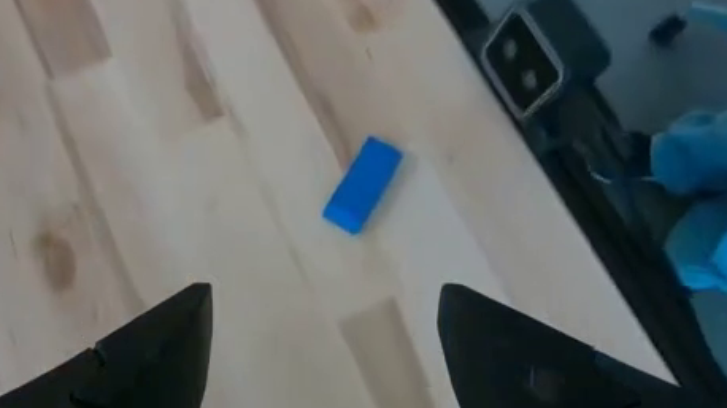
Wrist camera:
Input: How far apart sideways are the gripper tips and the blue eraser, and in what direction?
Options: 3.0cm to the right | 3.0cm to the left
Output: 3.0cm to the right
Input: Along the gripper's pointing direction, how far is the fingertip plane from the blue eraser?
Options: 32.7cm | 66.4cm | 16.1cm
Output: 16.1cm
